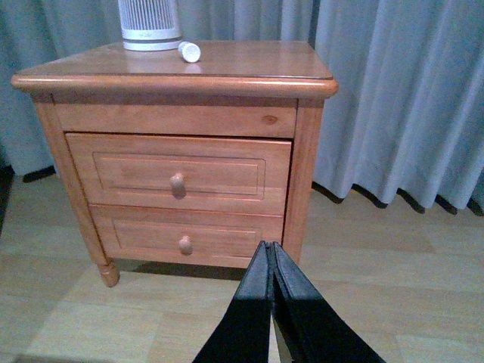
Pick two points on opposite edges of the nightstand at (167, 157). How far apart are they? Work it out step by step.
True size ≈ 44.1 cm
Opposite edges: (60, 172), (318, 137)
Size in the image = √((318 - 60)² + (172 - 137)²) = 260 px
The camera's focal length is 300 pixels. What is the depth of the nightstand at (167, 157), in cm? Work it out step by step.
Distance = focal length · true size / size in the image = 300 · 44.1 / 260 = 50.9 cm
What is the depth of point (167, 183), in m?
0.528
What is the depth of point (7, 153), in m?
1.076
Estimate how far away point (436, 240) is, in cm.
86.2
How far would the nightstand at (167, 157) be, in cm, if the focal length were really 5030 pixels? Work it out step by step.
Distance = focal length · true size / size in the image = 5030 · 44.1 / 260 = 853.2 cm
